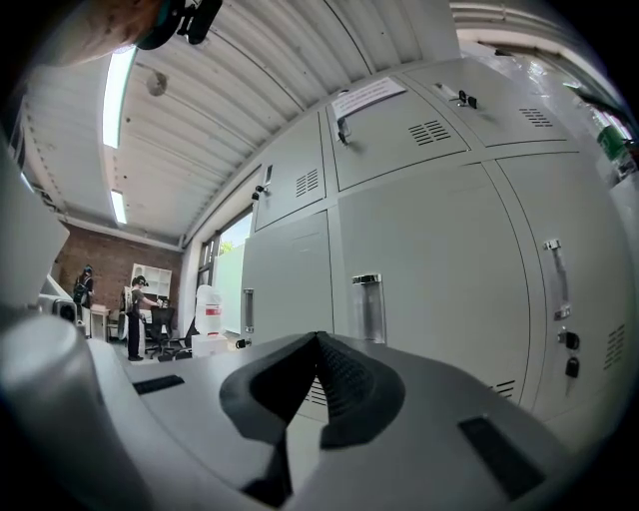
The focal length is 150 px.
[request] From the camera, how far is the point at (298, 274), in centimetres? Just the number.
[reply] 29.7
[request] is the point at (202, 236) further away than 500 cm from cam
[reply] No
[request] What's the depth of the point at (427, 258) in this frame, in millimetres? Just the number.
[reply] 178
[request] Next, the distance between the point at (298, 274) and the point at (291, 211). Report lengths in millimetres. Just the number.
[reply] 167
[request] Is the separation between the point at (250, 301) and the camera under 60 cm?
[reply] Yes
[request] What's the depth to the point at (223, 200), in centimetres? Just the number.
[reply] 205.7
